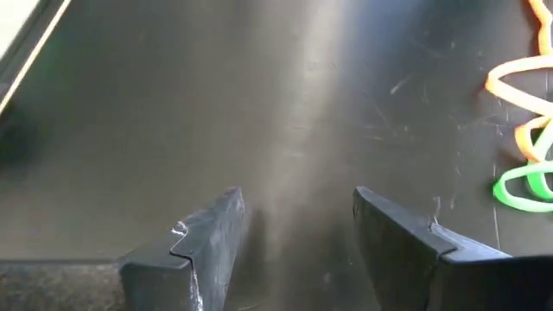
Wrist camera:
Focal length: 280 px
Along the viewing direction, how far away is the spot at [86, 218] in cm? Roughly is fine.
Somewhere near 15 centimetres.

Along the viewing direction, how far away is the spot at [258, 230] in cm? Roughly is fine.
Somewhere near 14 centimetres.

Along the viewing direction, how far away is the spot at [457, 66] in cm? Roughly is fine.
Somewhere near 17 centimetres.

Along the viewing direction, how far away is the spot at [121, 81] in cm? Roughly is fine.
Somewhere near 18 centimetres.

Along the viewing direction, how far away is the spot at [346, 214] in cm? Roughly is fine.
Somewhere near 14 centimetres.

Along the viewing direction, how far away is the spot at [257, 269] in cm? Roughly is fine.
Somewhere near 13 centimetres.

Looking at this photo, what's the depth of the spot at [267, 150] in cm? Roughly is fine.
Close to 15 centimetres.

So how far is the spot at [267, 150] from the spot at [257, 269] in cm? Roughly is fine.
It comes to 6 centimetres.

